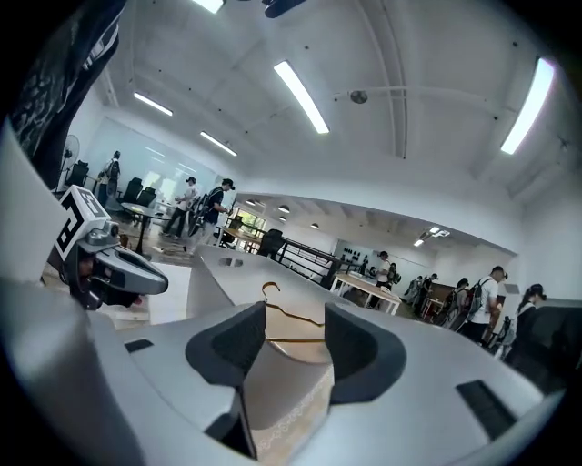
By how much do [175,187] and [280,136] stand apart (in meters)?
4.28

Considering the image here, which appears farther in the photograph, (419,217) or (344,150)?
(344,150)

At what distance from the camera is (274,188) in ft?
15.39

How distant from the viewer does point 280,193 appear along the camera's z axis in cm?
447.5

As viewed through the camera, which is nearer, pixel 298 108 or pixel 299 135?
pixel 298 108

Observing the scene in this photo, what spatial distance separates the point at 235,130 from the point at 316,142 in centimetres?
290.5

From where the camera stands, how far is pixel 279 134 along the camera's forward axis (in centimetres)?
369.9

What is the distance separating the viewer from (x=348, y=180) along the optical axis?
10.549 ft

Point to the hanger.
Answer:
(295, 340)

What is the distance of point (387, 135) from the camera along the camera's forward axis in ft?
7.47

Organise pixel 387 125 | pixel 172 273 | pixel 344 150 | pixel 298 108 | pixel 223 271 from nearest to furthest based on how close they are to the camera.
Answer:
1. pixel 223 271
2. pixel 172 273
3. pixel 387 125
4. pixel 298 108
5. pixel 344 150

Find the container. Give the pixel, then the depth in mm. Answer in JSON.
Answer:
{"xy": [227, 266], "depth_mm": 314}

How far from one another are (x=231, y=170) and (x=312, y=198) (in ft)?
13.79

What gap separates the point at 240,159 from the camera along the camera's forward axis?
220.80 inches

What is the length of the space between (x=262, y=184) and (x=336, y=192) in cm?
306.7

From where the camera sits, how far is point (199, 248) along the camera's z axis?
0.984ft

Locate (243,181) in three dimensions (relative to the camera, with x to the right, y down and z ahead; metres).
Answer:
(-2.351, -2.550, 6.082)

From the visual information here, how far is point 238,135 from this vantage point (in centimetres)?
422.1

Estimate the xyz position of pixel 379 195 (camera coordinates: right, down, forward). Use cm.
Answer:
(195.9, -90.1, 273.3)
